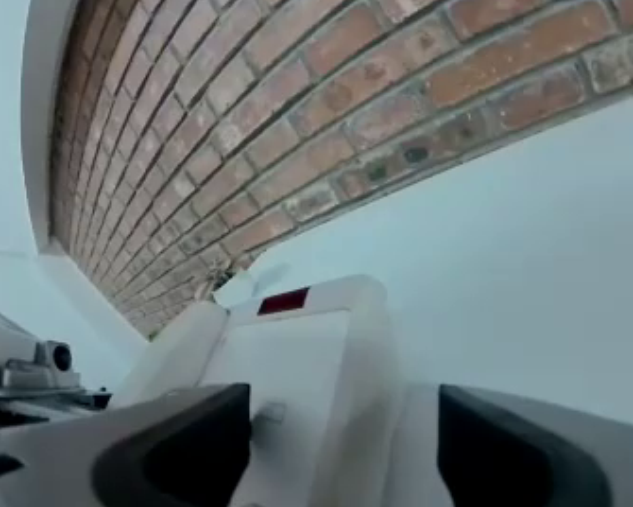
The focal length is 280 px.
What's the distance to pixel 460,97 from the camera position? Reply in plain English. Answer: Pixel 460,97 sits about 28.1 cm away.
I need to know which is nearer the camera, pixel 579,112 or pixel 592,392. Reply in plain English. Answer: Should be pixel 592,392.
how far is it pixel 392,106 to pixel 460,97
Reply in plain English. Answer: The distance is about 8.4 cm.
